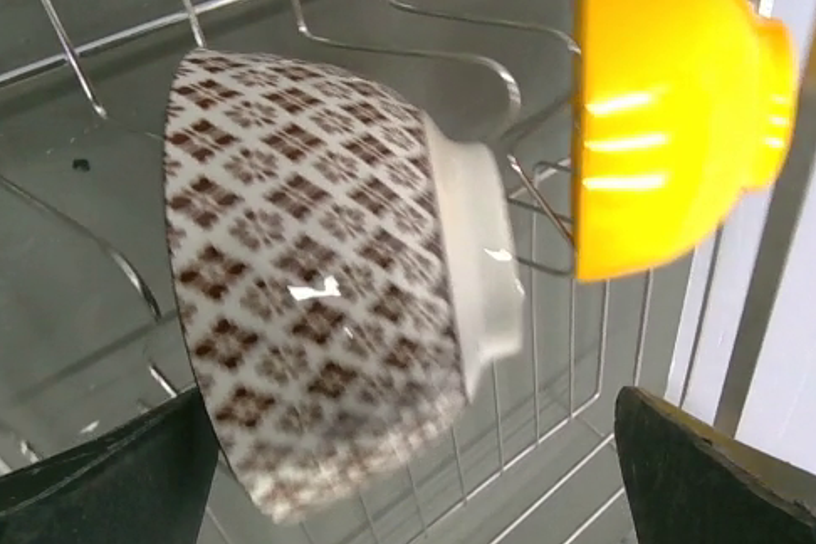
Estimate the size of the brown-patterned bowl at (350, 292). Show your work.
True span ≈ 9.0 cm
Edge pixels: (305, 63), (383, 472)
Span in pixels = √((383 - 305)² + (472 - 63)²) = 416 px
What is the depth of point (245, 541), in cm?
31.6
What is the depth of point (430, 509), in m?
0.417
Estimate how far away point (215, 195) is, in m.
0.114
